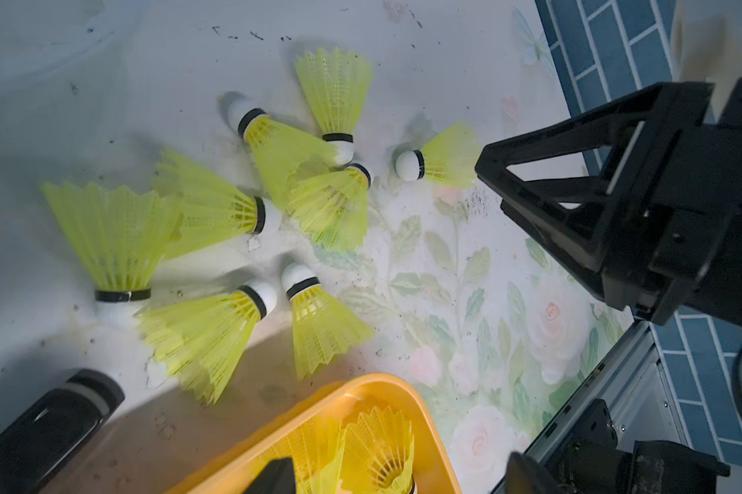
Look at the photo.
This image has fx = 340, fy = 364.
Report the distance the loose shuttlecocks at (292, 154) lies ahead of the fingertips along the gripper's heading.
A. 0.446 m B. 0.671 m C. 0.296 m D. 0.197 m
D. 0.197 m
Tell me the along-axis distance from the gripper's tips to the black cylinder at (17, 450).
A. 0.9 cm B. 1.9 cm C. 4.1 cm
C. 4.1 cm
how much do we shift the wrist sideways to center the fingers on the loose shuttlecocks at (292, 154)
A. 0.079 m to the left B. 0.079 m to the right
A. 0.079 m to the left
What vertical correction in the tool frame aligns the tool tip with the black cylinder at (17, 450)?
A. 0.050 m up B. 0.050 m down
B. 0.050 m down
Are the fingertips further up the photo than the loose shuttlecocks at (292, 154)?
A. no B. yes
A. no
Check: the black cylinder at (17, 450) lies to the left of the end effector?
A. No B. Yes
B. Yes
